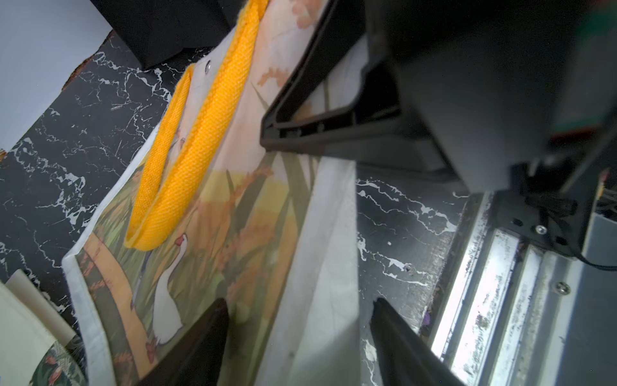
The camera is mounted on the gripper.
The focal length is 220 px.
What is the depth gap between the gripper fingertips and the yellow handle, along the approach direction only? No need to be exact.
Answer:
2 in
For alignment with the yellow handle, what lateral step should the arm take? No need to be exact.
Answer:
left: 4 in
